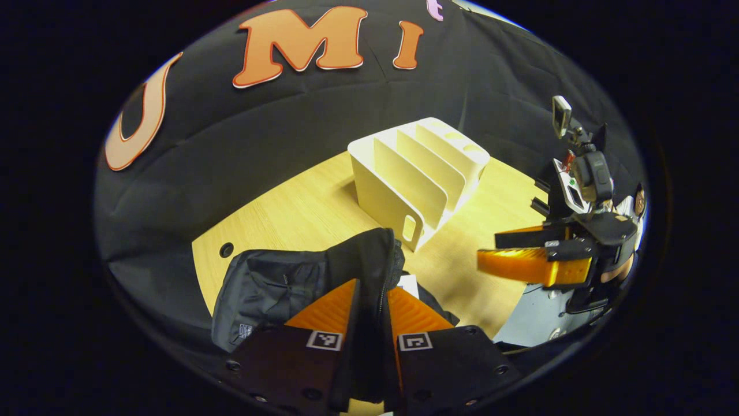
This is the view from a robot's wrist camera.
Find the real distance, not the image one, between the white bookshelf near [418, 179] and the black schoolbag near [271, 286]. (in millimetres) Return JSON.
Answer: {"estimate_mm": 389}
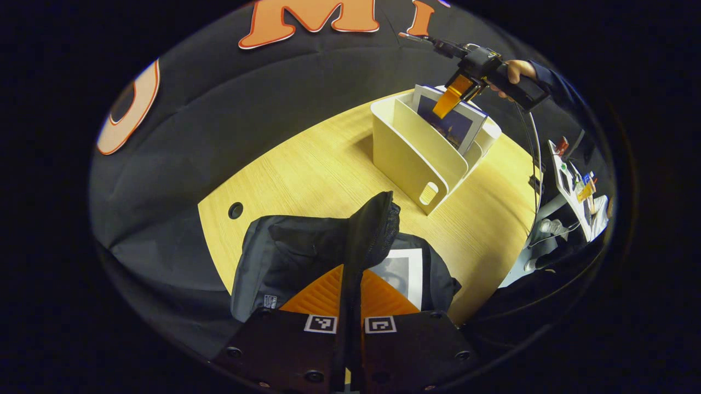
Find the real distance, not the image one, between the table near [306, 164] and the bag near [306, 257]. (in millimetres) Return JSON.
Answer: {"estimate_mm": 304}
